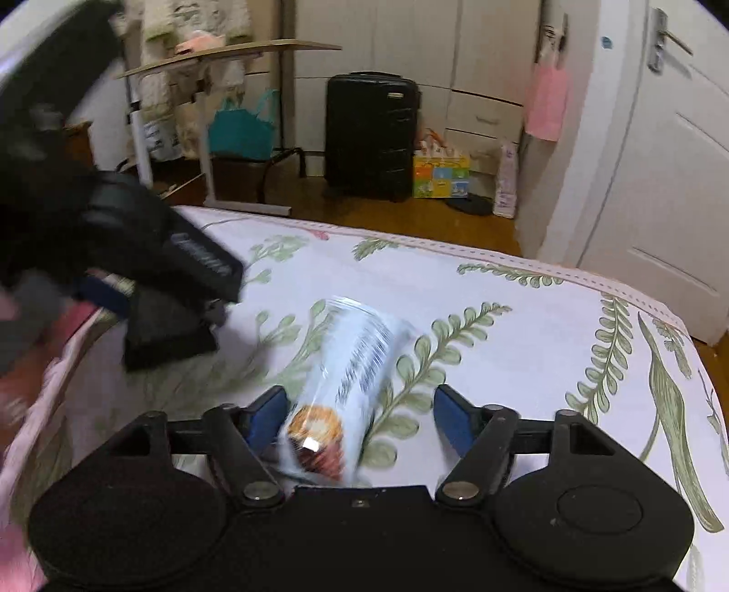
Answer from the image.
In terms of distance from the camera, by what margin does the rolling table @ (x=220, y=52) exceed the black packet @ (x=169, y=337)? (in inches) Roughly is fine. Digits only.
15
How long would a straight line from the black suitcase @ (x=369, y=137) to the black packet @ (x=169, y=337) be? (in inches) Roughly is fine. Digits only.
50
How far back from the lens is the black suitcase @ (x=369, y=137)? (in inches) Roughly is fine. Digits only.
48
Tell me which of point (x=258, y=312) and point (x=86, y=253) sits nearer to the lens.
point (x=86, y=253)
